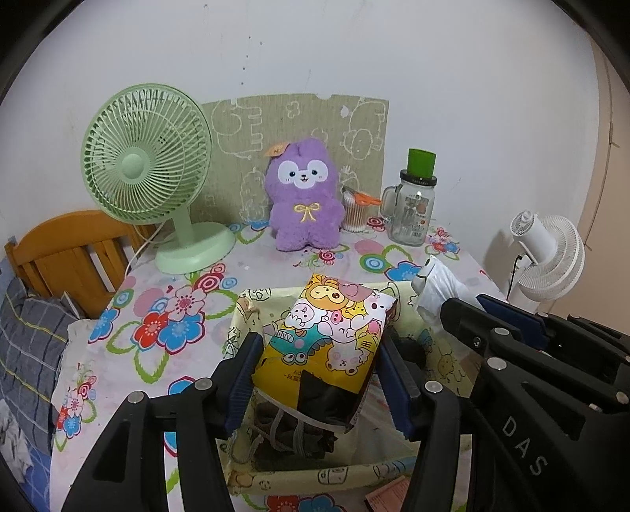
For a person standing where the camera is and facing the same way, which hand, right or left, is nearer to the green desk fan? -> left
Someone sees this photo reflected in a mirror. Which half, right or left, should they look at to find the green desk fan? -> right
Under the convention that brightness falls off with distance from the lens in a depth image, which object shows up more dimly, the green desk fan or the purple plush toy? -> the purple plush toy
